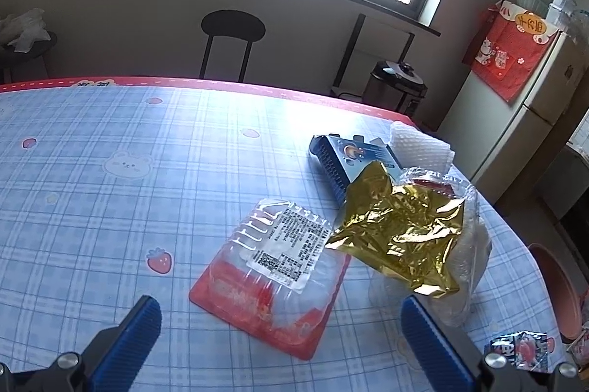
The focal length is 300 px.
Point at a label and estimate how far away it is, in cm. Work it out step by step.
Location: (288, 255)
Endpoints: (269, 234), (316, 260)
Size in the image = √((316 - 269)² + (260 - 234)²) = 54 px
Physical size ≈ 4.8 cm
Depth = focal length · physical size / size in the image = 300 · 4.8 / 54 = 26.7 cm
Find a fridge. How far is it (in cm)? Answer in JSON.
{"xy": [493, 137], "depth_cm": 132.5}
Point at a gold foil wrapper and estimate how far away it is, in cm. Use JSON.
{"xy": [404, 231], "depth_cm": 28.4}
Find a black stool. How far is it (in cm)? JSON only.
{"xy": [232, 24], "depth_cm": 94.2}
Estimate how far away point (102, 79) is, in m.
0.47
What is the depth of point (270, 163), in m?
0.41
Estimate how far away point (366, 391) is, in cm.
23.0
